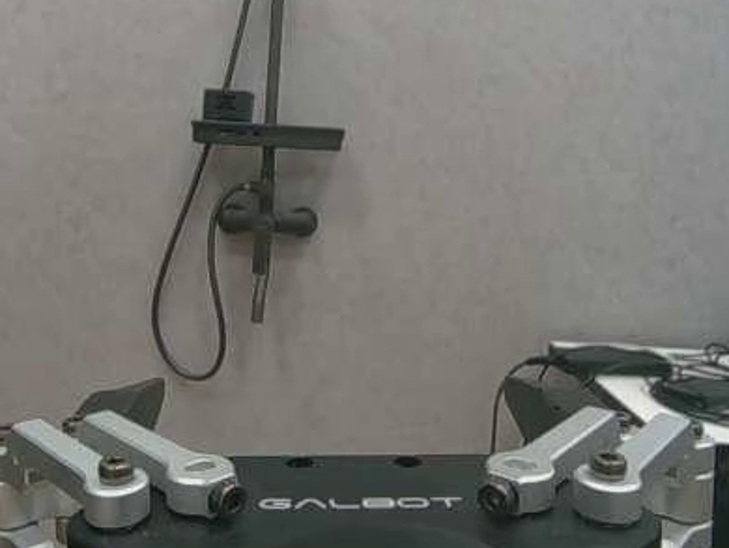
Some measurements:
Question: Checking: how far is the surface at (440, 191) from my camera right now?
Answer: The range from the camera to the surface at (440, 191) is 1.484 m.

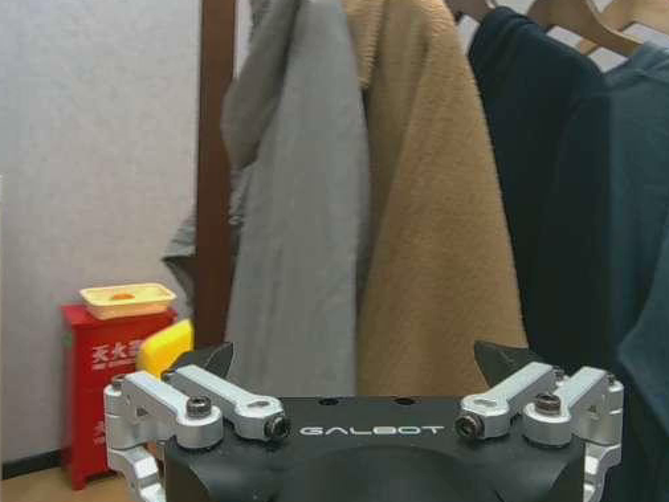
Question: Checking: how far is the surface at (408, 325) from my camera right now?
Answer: The range from the camera to the surface at (408, 325) is 0.317 m.

